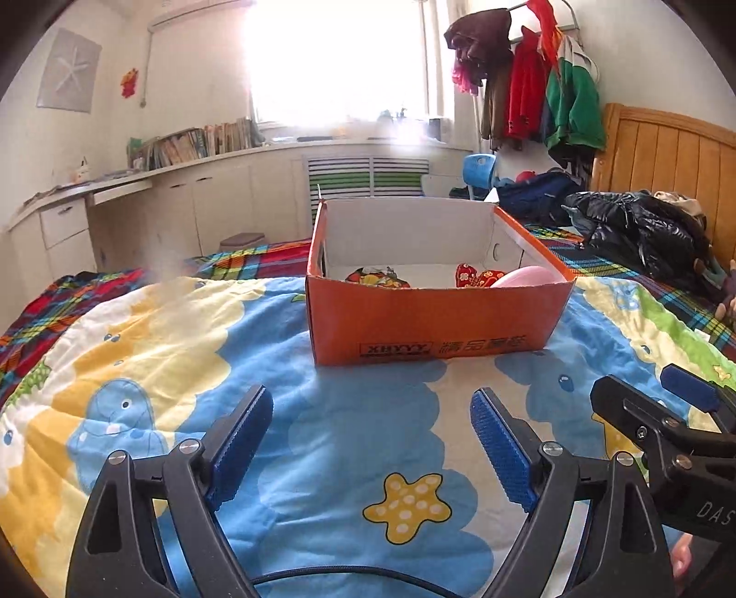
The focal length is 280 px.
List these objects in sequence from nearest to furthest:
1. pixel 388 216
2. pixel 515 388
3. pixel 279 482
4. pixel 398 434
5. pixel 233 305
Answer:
pixel 279 482 → pixel 398 434 → pixel 515 388 → pixel 233 305 → pixel 388 216

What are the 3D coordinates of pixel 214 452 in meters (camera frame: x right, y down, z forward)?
(-0.043, 0.040, 0.064)

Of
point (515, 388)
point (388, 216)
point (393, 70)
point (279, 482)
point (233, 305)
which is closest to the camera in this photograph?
point (279, 482)

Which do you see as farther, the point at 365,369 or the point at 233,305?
the point at 233,305

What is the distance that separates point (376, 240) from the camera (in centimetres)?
34.0

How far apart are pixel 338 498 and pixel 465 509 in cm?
6.9

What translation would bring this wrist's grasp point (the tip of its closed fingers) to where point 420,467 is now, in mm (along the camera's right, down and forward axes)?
(30, 56, 14)

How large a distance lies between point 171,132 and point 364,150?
1.33m

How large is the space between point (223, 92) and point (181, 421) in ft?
6.69

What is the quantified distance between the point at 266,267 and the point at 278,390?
31.5cm

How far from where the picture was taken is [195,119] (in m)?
1.28

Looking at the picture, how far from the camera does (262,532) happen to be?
0.10 metres

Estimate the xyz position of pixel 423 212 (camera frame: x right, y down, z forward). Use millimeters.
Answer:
(66, -117, 319)

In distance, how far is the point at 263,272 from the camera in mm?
434

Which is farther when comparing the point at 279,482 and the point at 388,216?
the point at 388,216

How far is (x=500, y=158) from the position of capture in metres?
1.47

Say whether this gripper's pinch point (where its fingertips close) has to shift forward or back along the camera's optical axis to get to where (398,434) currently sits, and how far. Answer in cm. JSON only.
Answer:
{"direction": "forward", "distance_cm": 3.5}

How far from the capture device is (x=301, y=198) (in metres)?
1.65

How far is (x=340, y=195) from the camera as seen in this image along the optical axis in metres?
1.71

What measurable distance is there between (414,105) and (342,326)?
2.17 m

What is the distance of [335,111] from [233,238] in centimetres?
108.8

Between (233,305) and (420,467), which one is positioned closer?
(420,467)

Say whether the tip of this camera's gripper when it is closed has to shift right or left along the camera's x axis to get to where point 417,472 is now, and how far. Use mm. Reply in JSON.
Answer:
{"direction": "right", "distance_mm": 28}

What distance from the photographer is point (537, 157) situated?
1164 mm

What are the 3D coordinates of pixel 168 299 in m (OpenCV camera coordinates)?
(-0.251, -0.014, 0.293)

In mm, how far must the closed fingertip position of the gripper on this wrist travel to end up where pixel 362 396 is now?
67

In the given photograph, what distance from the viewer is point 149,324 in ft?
0.80
